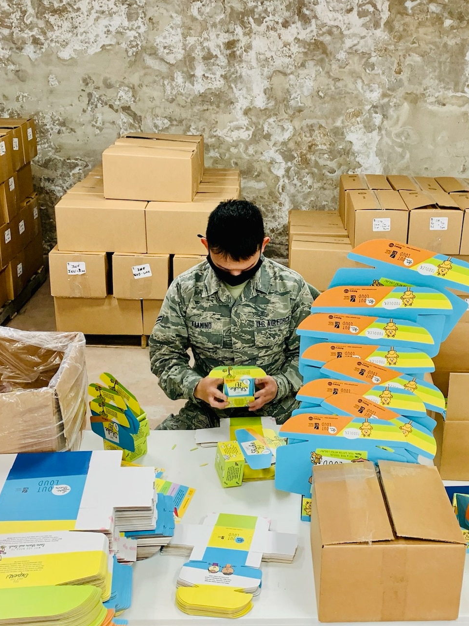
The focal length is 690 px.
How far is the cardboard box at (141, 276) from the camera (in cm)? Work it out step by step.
Edges: (112, 276), (169, 276)
Real size ≈ 33.2 cm
Apparent size = 169 - 112 = 57 px
Depth = focal length · real size / apparent size = 690 · 33.2 / 57 = 401.9 cm
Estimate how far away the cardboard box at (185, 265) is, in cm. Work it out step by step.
Edges: (172, 276), (205, 255)
Real size ≈ 23.0 cm
Apparent size = √((205 - 172)² + (276 - 255)²) = 39 px
Depth = focal length · real size / apparent size = 690 · 23.0 / 39 = 406.9 cm
